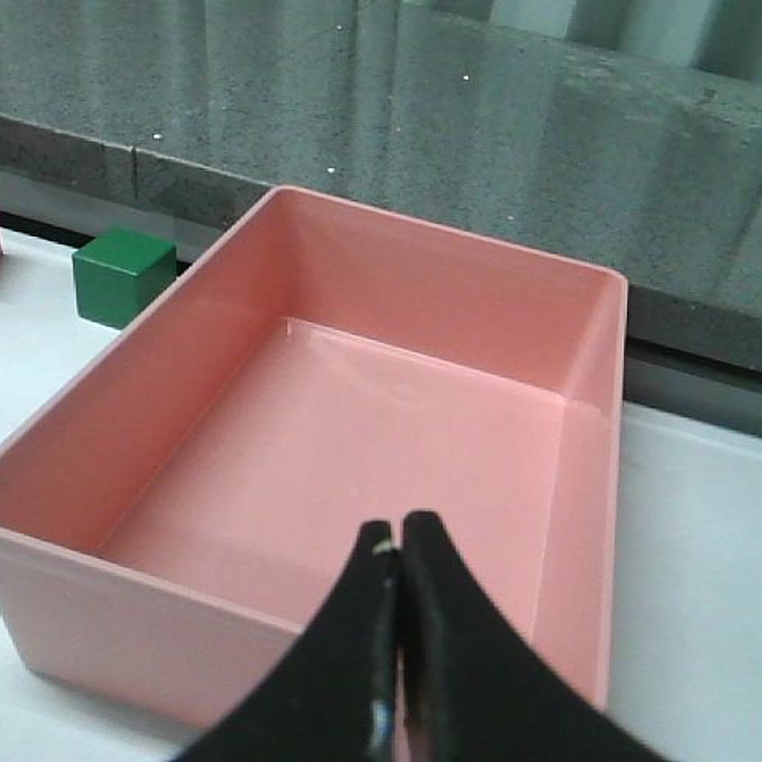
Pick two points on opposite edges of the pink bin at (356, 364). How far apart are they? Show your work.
Physical size: about 25.3 cm
Edge pixels: (1, 444), (615, 474)
Size in pixels = sqrt((615 - 1)^2 + (474 - 444)^2) = 615 px
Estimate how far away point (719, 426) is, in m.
0.557
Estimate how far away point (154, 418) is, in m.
0.409
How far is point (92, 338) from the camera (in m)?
0.525
